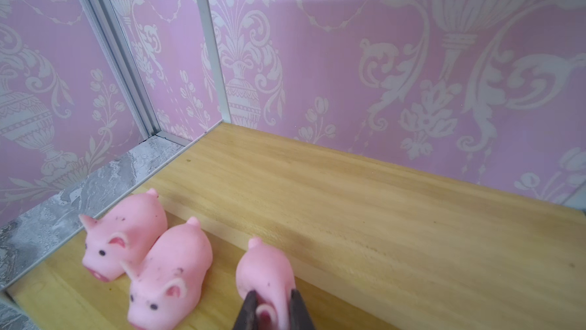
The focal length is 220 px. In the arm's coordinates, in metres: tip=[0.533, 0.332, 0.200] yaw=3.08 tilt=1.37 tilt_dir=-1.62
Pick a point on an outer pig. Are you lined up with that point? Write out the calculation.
Outer pig: pixel (125, 240)
Where the gripper would land if lowered vertically: (272, 304)
Offset right in the picture ≈ -0.074 m
Offset up in the picture ≈ 0.026 m
Picture right, in the arm's axes = (cos(yaw), sin(yaw)) = (cos(3.08), sin(3.08)) = (-0.998, 0.062)
Picture up, in the arm's axes = (-sin(yaw), cos(yaw)) = (-0.062, -0.998)
Move = offset right × picture right + offset up × picture up = -0.074 × (-0.998, 0.062) + 0.026 × (-0.062, -0.998) = (0.072, -0.031) m
Target = tip + move = (0.533, 0.332) + (0.072, -0.031) = (0.605, 0.301) m
Distance to move = √(0.072² + (-0.031)²) = 0.078 m
Lined up (within 0.02 m)? 0.078 ≥ 0.02, so no
